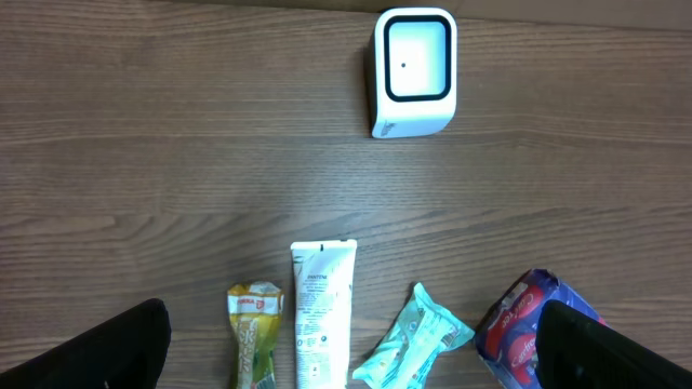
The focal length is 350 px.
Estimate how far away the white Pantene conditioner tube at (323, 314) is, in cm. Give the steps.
Actual size ≈ 5.7 cm
Opposite edges: (297, 316), (351, 313)
Size in the image = √((351 − 297)² + (316 − 313)²) = 54 px
Depth = focal length × actual size ÷ size in the image = 350 × 5.7 ÷ 54 = 36.9 cm
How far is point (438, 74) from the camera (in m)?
0.375
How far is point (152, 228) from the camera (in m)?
0.385
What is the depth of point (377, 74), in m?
0.366
